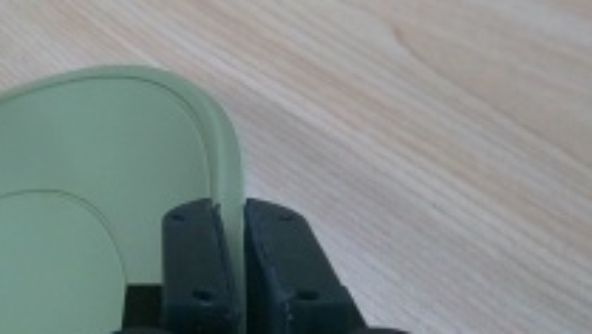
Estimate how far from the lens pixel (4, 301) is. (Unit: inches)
5.8 inches
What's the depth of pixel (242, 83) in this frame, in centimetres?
19.2 centimetres
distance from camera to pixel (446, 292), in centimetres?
15.6 centimetres
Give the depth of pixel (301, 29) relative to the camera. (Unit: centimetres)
20.0 centimetres
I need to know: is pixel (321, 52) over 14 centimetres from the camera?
Yes
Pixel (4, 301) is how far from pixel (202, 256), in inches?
3.5 inches
